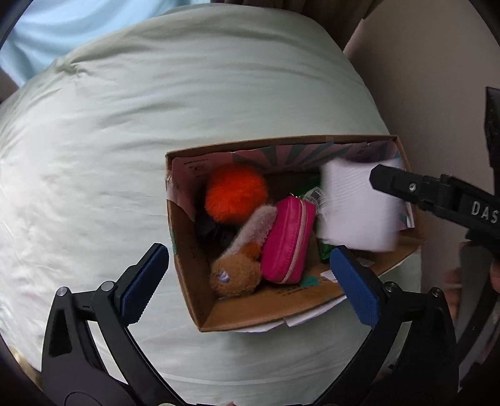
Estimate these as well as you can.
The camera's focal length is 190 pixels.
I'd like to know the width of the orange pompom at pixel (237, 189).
6.7cm
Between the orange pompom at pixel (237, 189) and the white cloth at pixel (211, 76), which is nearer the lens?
the orange pompom
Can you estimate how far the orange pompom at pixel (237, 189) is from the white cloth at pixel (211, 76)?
25.7cm
